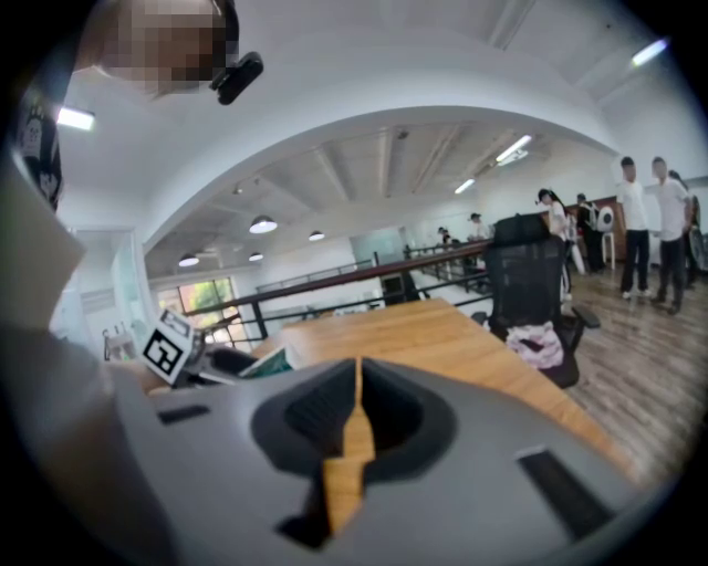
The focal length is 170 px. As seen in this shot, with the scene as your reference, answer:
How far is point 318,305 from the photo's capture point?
6052 millimetres

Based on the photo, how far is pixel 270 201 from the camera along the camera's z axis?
4539 mm

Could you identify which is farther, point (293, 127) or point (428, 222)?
point (428, 222)

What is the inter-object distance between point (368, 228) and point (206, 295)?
22.135ft

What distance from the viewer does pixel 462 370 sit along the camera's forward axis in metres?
0.339

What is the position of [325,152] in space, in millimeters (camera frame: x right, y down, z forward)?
(-752, -2876, 3246)

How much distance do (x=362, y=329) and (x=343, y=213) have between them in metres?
6.227

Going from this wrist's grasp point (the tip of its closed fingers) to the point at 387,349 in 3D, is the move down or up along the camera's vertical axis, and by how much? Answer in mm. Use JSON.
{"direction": "down", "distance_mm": 191}

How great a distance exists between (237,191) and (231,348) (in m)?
3.490

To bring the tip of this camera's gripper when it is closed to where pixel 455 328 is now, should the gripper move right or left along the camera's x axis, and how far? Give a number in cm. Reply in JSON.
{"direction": "right", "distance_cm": 35.6}

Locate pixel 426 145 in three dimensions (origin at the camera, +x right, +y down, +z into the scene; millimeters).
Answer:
(1684, -3288, 3326)

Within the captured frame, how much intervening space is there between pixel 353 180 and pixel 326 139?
13.845 ft

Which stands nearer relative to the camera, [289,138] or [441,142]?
[289,138]

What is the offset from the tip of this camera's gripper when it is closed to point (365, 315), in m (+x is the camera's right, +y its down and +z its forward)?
(0.045, 0.157, 0.791)

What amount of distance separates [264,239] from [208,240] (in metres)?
2.292

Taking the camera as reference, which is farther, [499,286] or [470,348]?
[499,286]

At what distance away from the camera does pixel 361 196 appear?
6100mm

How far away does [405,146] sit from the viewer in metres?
3.369

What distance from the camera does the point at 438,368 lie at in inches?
14.83

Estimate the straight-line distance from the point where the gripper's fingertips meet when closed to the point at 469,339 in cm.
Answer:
51.4

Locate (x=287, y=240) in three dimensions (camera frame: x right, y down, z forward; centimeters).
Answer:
(-296.4, -153.4, 649.2)

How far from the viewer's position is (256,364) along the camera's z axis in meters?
0.244

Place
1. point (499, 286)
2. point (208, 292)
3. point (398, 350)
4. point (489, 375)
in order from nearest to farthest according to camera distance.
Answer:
point (489, 375)
point (398, 350)
point (499, 286)
point (208, 292)

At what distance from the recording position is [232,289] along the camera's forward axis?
5730 millimetres

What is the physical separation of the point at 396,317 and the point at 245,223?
21.555 feet

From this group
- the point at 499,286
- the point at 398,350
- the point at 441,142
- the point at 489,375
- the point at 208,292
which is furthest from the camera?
the point at 208,292

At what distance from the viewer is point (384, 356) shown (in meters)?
0.495
